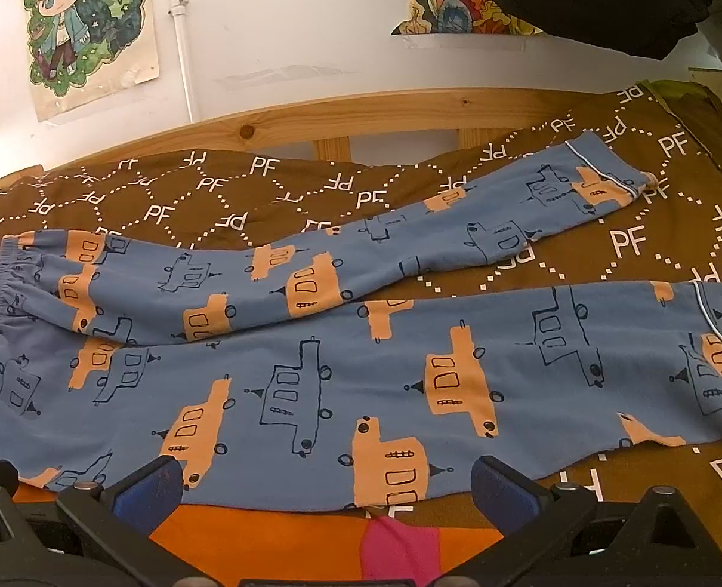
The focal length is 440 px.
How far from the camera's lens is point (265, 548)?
0.207m

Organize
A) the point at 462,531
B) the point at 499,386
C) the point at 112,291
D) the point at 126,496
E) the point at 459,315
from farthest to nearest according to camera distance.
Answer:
the point at 112,291 → the point at 459,315 → the point at 499,386 → the point at 462,531 → the point at 126,496

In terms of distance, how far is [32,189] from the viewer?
1.557 feet

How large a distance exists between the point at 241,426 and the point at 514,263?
0.798 feet

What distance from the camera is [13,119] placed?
60.5cm

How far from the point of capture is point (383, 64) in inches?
23.02

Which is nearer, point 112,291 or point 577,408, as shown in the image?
point 577,408

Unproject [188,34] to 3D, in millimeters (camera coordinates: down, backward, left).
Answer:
(-408, -568, 250)

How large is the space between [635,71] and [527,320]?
0.541m

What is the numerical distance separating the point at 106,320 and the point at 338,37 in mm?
491

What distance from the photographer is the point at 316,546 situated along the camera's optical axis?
207 millimetres

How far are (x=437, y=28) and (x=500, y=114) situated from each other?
0.164 meters

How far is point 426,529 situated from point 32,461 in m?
0.283

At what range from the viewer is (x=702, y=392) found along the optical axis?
21.4cm

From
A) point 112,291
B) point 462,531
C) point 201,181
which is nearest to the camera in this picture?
point 462,531

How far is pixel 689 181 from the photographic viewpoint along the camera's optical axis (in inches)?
12.56

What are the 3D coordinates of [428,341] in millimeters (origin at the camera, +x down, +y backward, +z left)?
(34, -318, -49)

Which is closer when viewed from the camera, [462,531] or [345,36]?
[462,531]

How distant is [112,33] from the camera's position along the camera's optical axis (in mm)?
558

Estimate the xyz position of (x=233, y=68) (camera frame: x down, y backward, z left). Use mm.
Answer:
(-343, -593, 181)

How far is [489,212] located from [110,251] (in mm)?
396

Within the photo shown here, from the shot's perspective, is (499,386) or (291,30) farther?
(291,30)

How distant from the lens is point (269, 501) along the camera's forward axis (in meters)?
0.233
